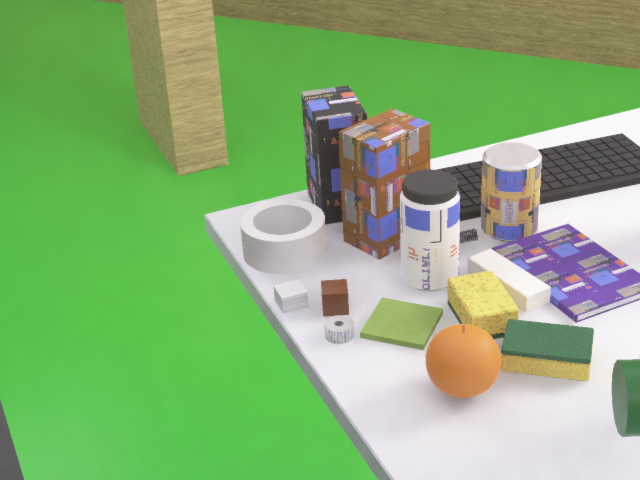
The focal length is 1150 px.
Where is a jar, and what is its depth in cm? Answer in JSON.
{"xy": [429, 229], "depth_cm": 133.6}
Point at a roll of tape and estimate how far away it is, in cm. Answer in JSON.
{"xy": [287, 247], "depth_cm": 141.7}
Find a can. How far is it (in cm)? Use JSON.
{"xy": [510, 191], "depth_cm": 143.5}
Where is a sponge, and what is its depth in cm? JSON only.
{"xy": [481, 302], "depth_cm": 129.8}
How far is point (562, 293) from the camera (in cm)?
135.2
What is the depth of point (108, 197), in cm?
362.9
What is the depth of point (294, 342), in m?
1.314
